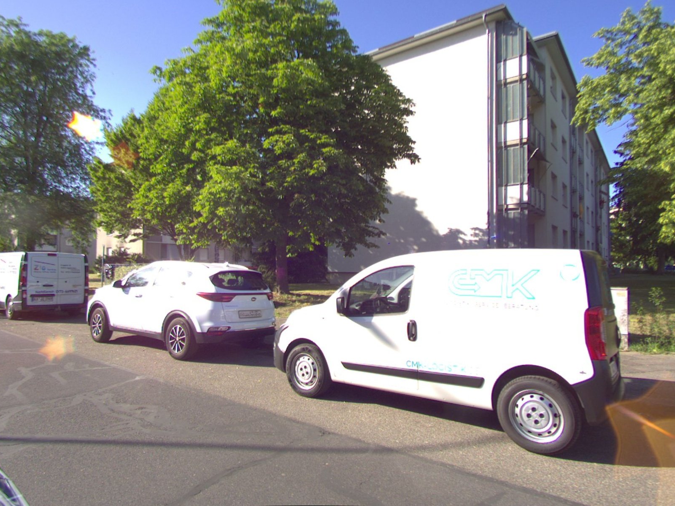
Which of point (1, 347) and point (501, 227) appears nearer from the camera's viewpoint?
point (1, 347)

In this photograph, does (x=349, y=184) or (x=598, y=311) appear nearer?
(x=598, y=311)

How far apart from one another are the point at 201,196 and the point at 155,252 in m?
36.1

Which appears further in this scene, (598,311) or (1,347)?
(1,347)

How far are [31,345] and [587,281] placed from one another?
9.36m

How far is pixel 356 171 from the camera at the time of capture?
39.6 ft

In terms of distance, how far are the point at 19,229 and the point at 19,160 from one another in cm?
535

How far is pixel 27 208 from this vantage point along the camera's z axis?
1127 inches

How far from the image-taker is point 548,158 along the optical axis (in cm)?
2149

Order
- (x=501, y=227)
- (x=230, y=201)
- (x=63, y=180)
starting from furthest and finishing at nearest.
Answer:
(x=63, y=180) → (x=501, y=227) → (x=230, y=201)

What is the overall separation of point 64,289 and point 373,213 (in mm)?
9651

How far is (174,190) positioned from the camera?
1258cm

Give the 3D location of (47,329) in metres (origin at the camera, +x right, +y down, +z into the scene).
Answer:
(-7.45, 1.90, 10.40)

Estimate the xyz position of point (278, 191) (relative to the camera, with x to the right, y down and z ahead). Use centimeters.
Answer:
(-161, -162, 1125)

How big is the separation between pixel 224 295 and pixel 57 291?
8.04 meters

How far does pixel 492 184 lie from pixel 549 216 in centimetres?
449

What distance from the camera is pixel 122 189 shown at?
62.6 ft

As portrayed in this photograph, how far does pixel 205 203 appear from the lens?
11.3 m

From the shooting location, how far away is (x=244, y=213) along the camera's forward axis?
11.8 m

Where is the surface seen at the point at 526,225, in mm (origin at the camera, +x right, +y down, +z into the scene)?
(7834, -1113, 17974)

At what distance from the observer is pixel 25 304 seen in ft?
36.3

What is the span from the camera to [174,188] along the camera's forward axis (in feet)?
42.1

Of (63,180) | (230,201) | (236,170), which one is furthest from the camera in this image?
(63,180)
